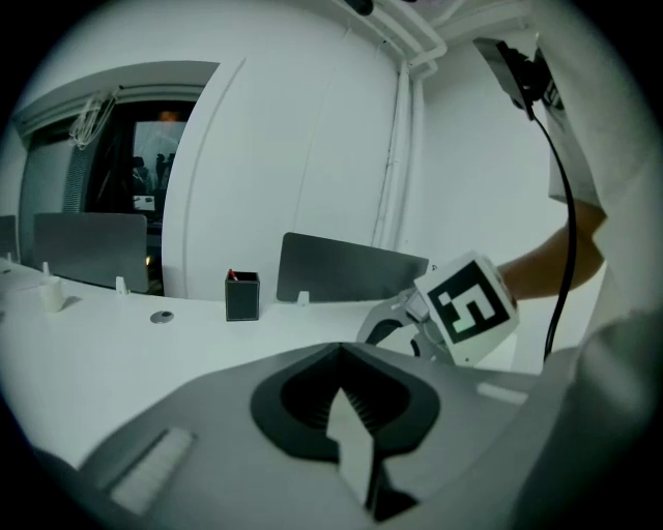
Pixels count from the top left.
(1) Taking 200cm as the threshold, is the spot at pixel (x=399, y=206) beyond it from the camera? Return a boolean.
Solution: false
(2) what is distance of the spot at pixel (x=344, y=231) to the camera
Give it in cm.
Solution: ~83.9cm
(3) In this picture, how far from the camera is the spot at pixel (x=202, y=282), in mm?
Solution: ~545mm
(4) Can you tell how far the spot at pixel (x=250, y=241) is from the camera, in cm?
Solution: ~61.7cm
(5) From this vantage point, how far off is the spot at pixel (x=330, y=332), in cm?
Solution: ~41.6cm
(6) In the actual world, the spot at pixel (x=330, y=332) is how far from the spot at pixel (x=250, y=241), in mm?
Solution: ~495mm
